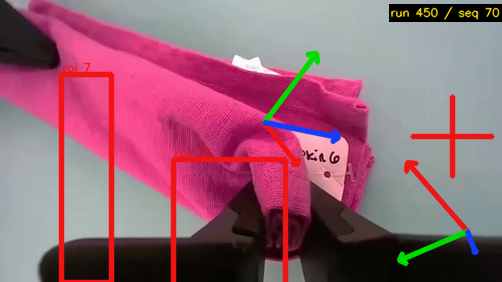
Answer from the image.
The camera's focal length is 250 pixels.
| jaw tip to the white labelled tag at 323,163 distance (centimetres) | 2.2 |
